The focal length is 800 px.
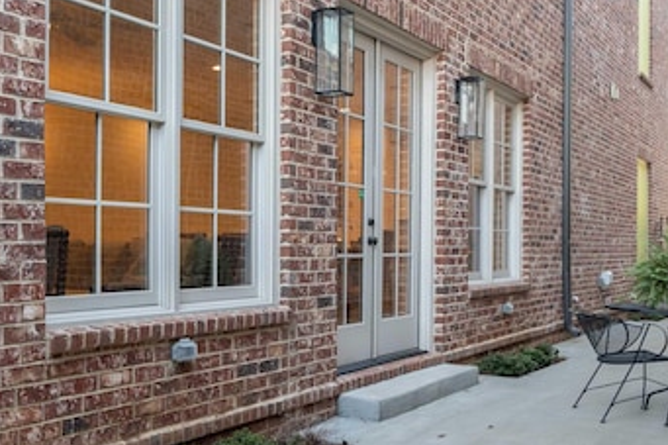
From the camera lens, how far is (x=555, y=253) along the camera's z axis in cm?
909

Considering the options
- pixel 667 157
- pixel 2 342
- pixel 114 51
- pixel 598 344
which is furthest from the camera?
pixel 667 157

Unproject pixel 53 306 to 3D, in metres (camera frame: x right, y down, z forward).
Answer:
(-1.19, 0.36, 3.40)

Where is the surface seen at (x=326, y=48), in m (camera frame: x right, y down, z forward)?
(-0.05, -1.05, 4.93)

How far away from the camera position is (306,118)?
16.0ft

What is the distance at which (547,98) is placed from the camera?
889 cm

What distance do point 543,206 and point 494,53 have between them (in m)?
2.02

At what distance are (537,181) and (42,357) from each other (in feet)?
21.0

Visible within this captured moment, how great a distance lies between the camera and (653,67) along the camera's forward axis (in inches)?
561

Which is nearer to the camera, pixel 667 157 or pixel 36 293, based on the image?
pixel 36 293

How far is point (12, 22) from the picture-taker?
124 inches

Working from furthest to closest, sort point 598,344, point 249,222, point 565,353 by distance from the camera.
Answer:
point 565,353 → point 598,344 → point 249,222

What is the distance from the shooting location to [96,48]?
367cm

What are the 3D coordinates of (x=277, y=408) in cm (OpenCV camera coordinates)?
(-32, 106, 453)

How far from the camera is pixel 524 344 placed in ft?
27.1

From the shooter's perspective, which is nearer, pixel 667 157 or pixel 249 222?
pixel 249 222

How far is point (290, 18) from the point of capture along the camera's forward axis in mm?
4757

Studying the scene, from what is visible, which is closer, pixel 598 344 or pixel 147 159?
pixel 147 159

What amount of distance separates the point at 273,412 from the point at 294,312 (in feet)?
1.96

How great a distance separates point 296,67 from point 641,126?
9.79 metres

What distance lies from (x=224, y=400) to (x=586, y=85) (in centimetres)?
751

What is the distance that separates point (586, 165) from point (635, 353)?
4.96m

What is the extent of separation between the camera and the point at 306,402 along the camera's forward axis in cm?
479
